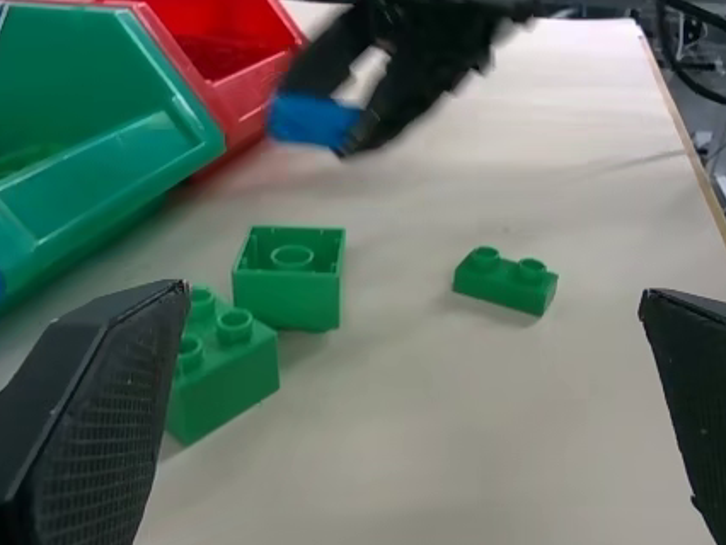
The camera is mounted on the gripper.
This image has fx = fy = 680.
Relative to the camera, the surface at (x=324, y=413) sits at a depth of 181 millimetres.
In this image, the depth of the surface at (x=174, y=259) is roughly 250 millimetres.
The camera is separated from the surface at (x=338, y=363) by 200 millimetres.
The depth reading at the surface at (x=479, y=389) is 191 millimetres.
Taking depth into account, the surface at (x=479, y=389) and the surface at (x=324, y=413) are 45 millimetres apart.
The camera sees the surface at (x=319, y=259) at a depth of 220 millimetres.
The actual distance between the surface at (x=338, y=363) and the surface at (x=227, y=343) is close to 38 millimetres.
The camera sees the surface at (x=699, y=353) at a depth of 86 millimetres.
